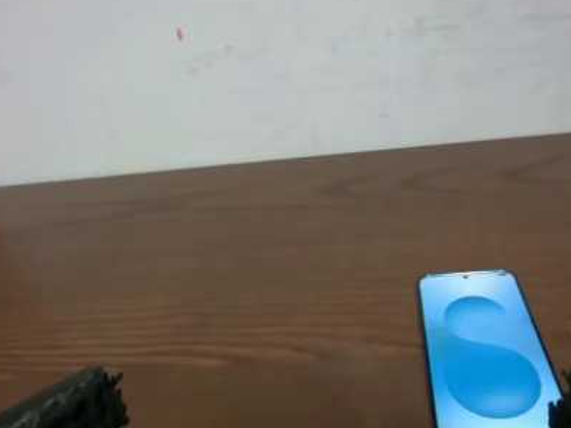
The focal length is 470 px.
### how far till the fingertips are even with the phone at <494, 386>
137 mm.

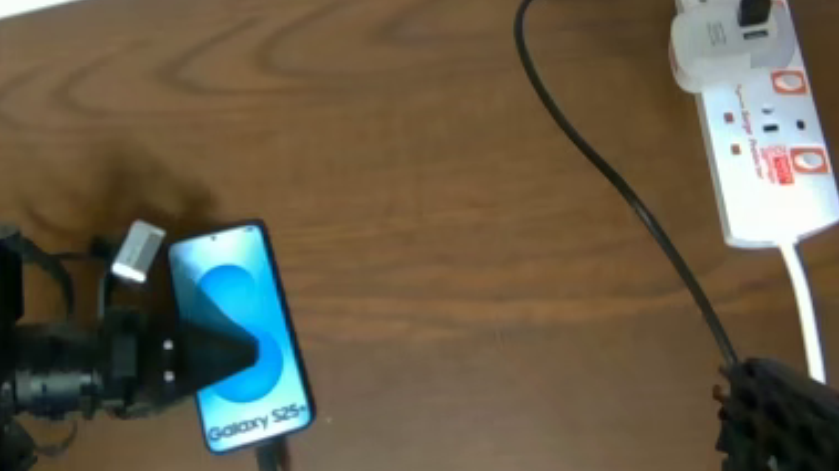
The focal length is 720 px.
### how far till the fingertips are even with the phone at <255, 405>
323 mm.

